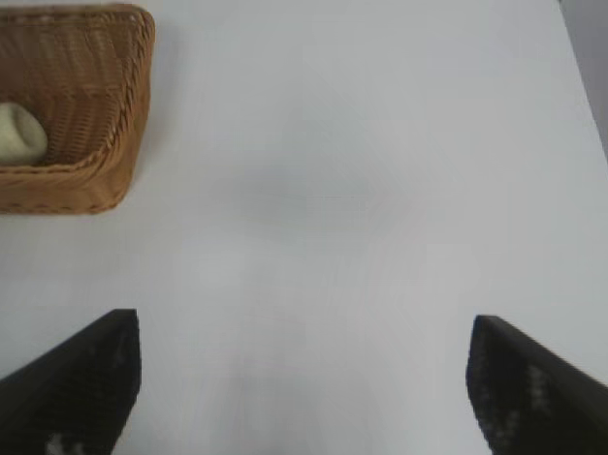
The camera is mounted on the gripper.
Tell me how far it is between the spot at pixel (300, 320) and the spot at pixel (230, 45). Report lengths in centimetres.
34.4
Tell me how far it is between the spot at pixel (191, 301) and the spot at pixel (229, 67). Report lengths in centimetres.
28.0
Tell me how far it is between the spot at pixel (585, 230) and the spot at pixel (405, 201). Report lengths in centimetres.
13.5
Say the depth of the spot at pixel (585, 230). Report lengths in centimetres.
38.1
